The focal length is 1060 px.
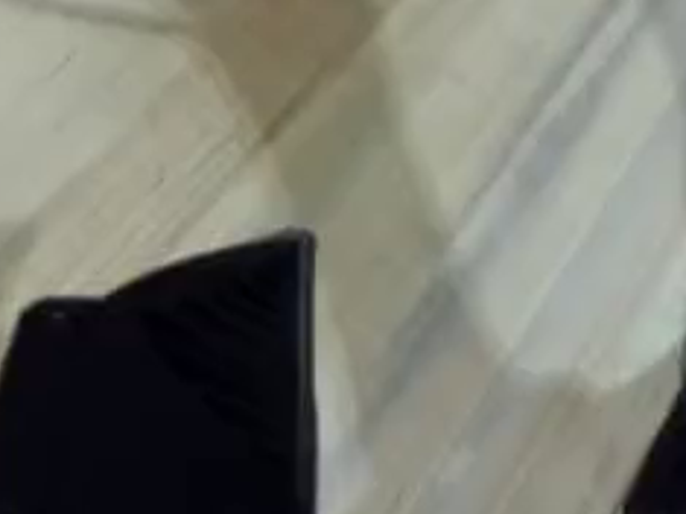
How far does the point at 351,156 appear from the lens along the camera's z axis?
434 millimetres

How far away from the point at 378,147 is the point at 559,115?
0.114m

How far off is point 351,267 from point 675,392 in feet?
0.682

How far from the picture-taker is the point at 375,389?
43.2 centimetres

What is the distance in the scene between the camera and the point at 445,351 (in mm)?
455

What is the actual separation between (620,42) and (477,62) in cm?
10.3

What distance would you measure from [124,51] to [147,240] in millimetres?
69

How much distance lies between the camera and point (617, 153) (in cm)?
53.1

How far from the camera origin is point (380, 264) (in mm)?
438

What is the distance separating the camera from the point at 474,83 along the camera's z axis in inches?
18.82

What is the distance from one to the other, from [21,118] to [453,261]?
0.196m

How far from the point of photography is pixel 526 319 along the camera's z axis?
0.486 metres

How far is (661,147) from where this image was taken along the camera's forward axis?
0.551 metres

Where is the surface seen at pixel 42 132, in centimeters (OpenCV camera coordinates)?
(-10.2, -4.2, 35.7)

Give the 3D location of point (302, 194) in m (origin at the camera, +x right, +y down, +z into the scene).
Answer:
(-0.016, -0.025, 0.418)

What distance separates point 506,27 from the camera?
1.616ft

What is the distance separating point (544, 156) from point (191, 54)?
0.618 feet

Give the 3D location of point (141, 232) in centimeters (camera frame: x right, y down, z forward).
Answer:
(-7.2, -0.9, 37.6)
